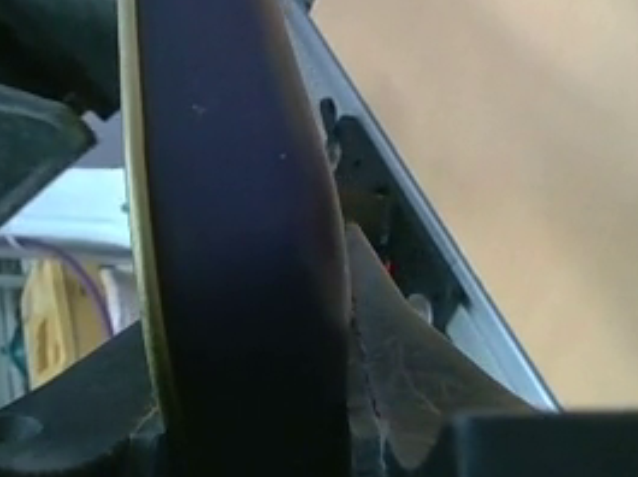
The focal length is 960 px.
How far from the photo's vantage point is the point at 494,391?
0.08 metres

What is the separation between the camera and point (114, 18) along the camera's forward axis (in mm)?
271

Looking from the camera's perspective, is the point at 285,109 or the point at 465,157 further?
the point at 465,157

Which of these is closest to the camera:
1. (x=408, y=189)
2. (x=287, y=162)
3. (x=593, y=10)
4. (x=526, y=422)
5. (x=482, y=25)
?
(x=526, y=422)

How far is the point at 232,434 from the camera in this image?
0.08 metres

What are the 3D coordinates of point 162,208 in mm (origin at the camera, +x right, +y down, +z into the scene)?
(-12, -2, 73)

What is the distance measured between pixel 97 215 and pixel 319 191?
513 mm

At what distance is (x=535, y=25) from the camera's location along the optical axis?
53.9 cm

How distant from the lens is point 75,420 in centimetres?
7.7

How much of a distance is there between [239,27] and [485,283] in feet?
1.62

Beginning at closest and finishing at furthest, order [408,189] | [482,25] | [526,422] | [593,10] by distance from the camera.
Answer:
[526,422], [593,10], [482,25], [408,189]

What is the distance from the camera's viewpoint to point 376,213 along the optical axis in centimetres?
63.9

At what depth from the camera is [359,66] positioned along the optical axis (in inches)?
28.22

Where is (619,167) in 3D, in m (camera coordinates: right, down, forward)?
(0.151, -0.036, 0.476)

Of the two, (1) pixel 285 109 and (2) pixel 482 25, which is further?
(2) pixel 482 25

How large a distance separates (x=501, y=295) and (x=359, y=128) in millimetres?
195

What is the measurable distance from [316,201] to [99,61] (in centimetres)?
22.5

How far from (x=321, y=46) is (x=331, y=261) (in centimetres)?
70.5

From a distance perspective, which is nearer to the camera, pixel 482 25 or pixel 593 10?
pixel 593 10

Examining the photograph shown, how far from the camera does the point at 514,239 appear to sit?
54.6cm

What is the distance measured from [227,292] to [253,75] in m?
0.02

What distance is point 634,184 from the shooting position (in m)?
0.47

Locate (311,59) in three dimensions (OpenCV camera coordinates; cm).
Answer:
(-0.6, -14.7, 77.0)
